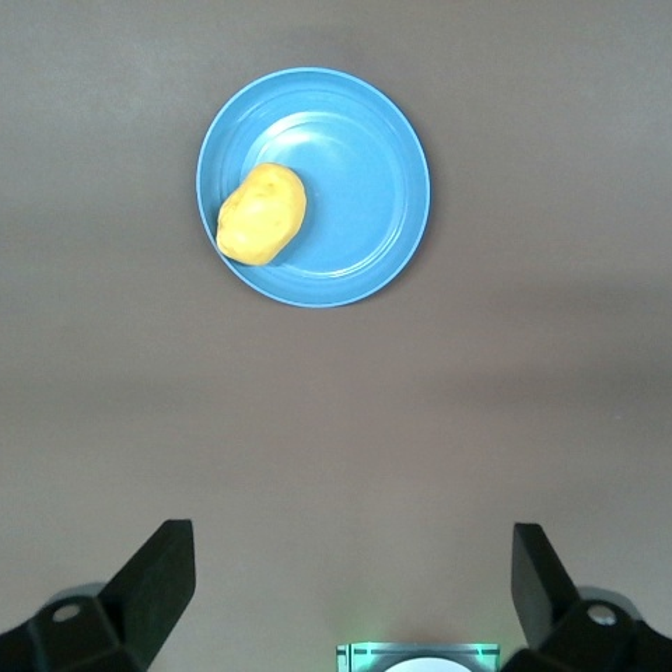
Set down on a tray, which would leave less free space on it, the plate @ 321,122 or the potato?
The plate

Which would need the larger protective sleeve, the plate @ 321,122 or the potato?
The plate

